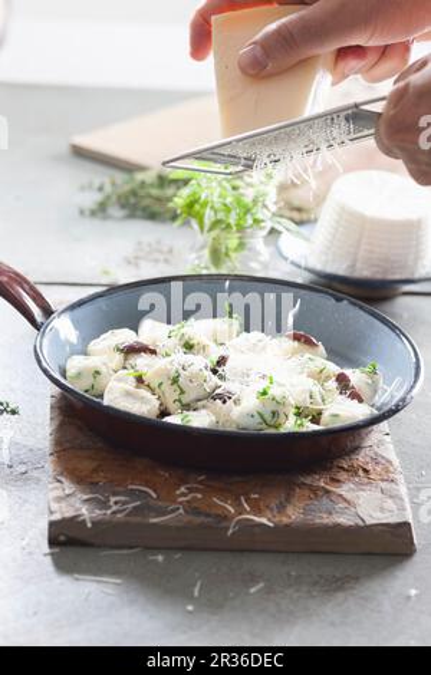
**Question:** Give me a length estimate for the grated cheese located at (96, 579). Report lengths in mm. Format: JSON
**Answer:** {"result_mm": 25}

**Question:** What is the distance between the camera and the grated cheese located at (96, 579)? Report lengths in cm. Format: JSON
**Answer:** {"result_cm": 101.5}

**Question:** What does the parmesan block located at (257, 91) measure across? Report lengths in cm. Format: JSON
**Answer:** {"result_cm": 7.4}

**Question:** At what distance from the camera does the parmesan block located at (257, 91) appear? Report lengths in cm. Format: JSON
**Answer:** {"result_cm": 119.6}

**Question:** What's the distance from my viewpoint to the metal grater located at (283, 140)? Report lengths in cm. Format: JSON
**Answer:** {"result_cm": 113.2}

